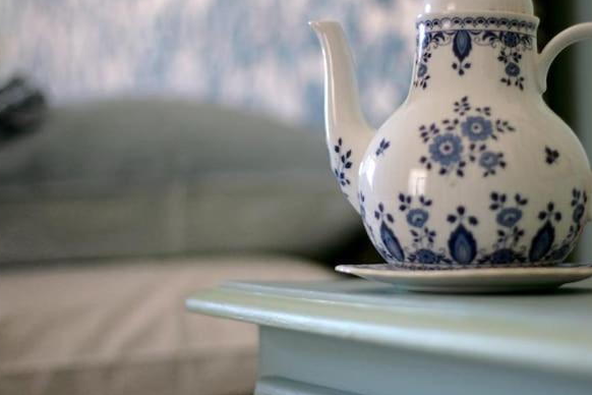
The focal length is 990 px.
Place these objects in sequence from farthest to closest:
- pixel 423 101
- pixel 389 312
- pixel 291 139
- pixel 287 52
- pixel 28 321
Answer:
1. pixel 287 52
2. pixel 291 139
3. pixel 28 321
4. pixel 423 101
5. pixel 389 312

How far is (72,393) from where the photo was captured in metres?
0.87

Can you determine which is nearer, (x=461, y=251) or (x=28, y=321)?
(x=461, y=251)

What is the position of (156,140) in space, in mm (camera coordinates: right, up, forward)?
(-146, 59, 1055)

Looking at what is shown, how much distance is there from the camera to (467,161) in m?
0.47

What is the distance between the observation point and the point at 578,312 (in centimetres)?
39

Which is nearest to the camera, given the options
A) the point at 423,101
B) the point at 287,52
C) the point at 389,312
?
the point at 389,312

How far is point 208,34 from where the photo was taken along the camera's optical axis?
160 centimetres

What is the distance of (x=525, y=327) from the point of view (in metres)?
0.35

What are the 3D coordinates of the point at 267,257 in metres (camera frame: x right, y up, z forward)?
(-0.03, -0.06, 1.03)

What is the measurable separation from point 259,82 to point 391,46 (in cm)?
38

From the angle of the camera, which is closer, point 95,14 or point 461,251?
point 461,251

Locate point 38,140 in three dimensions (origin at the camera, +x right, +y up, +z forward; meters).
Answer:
(-0.26, 0.06, 1.04)

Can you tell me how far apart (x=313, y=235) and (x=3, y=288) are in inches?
12.3

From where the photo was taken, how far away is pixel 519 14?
0.53 meters

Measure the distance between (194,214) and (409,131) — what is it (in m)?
0.56

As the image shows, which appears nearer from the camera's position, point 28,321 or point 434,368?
point 434,368

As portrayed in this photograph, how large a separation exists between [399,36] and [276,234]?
0.25 m

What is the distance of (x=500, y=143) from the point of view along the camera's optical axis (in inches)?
18.6

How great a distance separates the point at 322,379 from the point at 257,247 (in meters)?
0.54

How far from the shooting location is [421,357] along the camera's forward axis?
0.44m

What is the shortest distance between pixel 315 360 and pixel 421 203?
0.10 metres

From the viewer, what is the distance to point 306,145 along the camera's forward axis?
3.62 feet
